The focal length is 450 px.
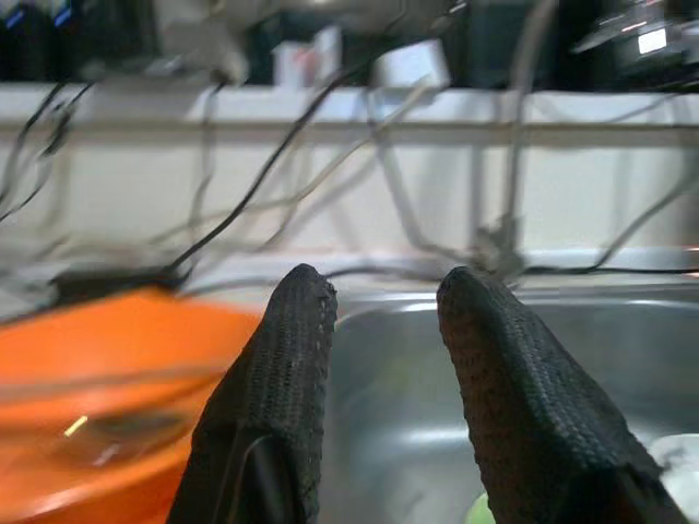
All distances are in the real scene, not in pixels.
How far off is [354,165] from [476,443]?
500 mm

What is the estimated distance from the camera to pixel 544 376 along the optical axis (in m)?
0.064

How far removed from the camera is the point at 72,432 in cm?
22.0

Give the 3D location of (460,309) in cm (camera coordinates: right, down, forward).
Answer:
(2.1, 1.0, 8.8)

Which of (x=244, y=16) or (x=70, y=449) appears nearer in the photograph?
(x=70, y=449)

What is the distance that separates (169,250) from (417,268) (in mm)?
314

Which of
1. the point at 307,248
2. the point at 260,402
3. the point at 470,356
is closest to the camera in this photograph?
the point at 260,402

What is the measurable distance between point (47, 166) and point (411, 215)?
0.448 m

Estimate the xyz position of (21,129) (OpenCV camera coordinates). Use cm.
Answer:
(-38.8, -15.2, 50.3)

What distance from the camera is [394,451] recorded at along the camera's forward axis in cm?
48.5

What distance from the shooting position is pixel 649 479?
5.4 cm

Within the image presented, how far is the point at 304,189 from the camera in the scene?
55.1 cm

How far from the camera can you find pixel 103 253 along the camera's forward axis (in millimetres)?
539

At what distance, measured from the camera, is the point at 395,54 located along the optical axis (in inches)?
19.17

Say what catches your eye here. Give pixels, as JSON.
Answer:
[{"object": "orange bowl", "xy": [99, 360]}]

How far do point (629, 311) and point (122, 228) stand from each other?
2.016 feet

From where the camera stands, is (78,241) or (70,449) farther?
(78,241)

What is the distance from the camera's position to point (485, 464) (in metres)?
0.074
